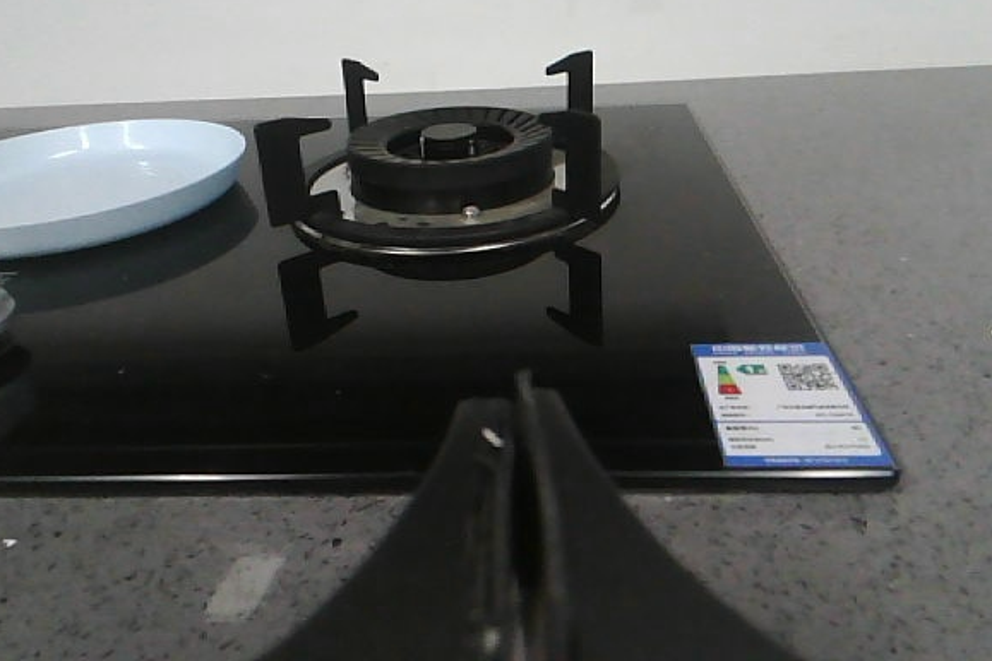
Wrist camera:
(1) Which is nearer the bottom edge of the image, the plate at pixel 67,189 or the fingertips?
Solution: The fingertips
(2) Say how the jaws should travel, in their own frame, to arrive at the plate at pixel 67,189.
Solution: 24.8 centimetres to the left, 7.7 centimetres down, 36.0 centimetres forward
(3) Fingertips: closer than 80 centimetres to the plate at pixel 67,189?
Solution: Yes
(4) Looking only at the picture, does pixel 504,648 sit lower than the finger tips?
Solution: Yes
